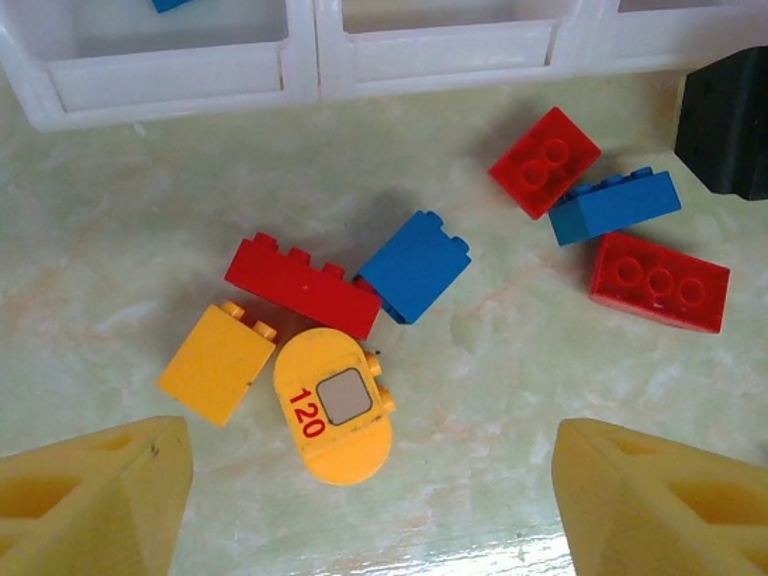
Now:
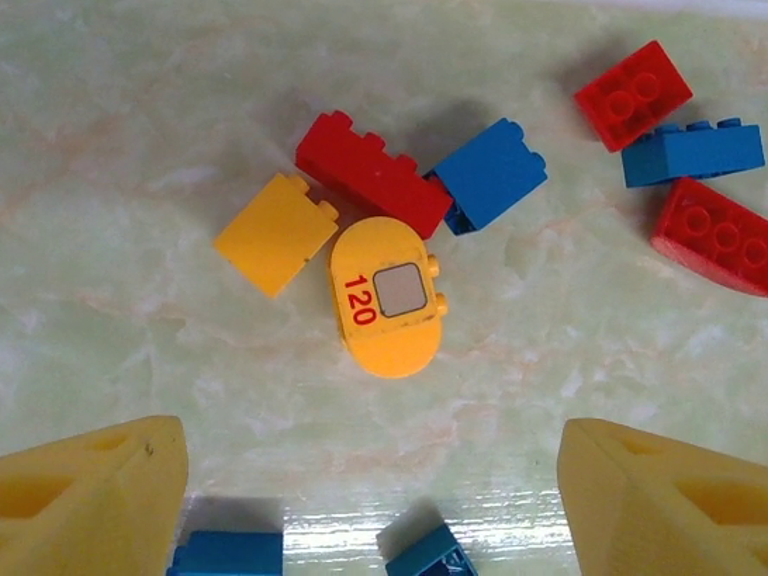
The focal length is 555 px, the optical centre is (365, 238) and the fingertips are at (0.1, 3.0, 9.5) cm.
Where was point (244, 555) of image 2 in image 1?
out of view
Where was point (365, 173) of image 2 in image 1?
[293, 289]
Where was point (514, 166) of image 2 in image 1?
[437, 255]
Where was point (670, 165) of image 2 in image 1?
[589, 225]
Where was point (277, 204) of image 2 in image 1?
[214, 334]
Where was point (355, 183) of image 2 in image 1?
[284, 300]
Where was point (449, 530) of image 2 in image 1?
out of view
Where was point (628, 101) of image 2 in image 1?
[540, 169]
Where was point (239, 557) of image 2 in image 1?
out of view
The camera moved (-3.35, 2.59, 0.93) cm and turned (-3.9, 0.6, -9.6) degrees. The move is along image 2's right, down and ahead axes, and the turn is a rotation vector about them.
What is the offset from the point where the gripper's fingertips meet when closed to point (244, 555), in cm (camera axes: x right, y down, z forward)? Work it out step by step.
Match in image 1: out of view, so can't triangulate
Estimated depth ≈ 21.6 cm
Right of the camera ≈ -4.8 cm
Down from the camera ≈ 12.5 cm
Offset = (right, down, depth) - fingertips = (-4.8, 12.5, 21.6) - (0.1, 3.0, 9.5) = (-4.9, 9.5, 12.1) cm
Between the fingers? no
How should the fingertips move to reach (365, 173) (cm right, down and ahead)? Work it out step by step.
Match in image 1: (293, 289)
Lens distortion: small
Corrected for the turn = (293, 289) rotated by (3.9, -0.6, 9.6) degrees = (283, 238)
Parallax in x = 283 - 365 = -82 px
Pixels from centre = 283 - 365 = -82 px
Depth = (focal length × move right - pixels from centre × move ahead) / parallax = (555 × (-3.35) - (-82) × 0.93) / (-82) = (-1859.25 - (-76.26)) / (-82) = -1782.99 / (-82) = 21.7 cm
Right of the camera = (x - centre x) × depth / focal length = (365 - 365) × 21.7 / 555 = 0.0 cm
Down from the camera = (y - centre y) × depth / focal length = (173 - 238) × 21.7 / 555 = -2.5 cm
Offset = (right, down, depth) - fingertips = (0.0, -2.5, 21.7) - (0.1, 3.0, 9.5) = (-0.1, -5.5, 12.2) cm
Between the fingers? no
